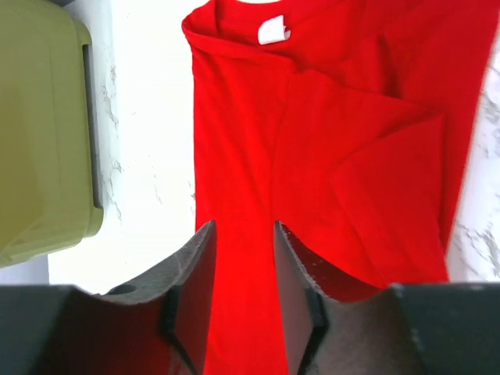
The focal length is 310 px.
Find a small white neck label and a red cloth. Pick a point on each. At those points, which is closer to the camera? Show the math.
Small white neck label: pixel (273, 31), depth ≈ 25.1 cm
Red cloth: pixel (332, 130), depth ≈ 22.7 cm
Compare the depths: 22.7 < 25.1
Closer: red cloth
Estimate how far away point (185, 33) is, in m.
0.291
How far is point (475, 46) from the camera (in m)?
0.176
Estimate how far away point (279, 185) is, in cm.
25.7
